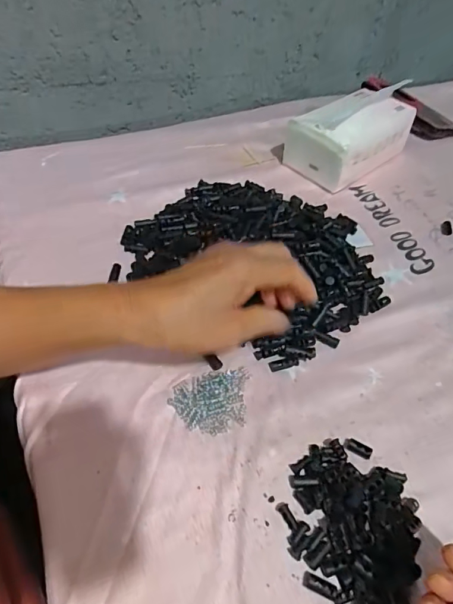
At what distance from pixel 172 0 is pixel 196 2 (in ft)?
0.14

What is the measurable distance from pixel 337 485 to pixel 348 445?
0.131ft

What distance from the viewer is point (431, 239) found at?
51.6 centimetres

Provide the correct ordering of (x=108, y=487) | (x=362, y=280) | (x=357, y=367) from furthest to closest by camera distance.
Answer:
(x=362, y=280)
(x=357, y=367)
(x=108, y=487)

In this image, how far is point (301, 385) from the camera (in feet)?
1.25

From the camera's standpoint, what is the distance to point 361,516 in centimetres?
29.7

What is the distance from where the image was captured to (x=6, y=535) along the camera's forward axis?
1.078 ft

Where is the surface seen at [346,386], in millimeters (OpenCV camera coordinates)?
(103, 72, 382)

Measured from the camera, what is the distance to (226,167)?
0.57 metres

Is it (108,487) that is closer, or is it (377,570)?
(377,570)

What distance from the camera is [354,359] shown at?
401 millimetres

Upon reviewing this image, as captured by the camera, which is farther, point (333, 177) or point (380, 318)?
point (333, 177)

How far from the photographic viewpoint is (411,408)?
37.5 centimetres

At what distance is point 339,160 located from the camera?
52.2 cm

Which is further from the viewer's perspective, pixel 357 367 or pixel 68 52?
pixel 68 52

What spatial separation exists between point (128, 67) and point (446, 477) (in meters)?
0.80

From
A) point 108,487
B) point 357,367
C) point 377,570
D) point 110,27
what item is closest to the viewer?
point 377,570

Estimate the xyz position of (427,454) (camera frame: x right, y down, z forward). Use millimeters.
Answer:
(157, 119, 349)

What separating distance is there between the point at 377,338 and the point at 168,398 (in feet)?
0.66

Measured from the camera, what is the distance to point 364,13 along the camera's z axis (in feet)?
2.90

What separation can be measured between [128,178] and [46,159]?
10.9 cm

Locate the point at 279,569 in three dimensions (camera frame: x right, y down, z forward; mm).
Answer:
(35, 173, 289)

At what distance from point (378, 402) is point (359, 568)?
133mm
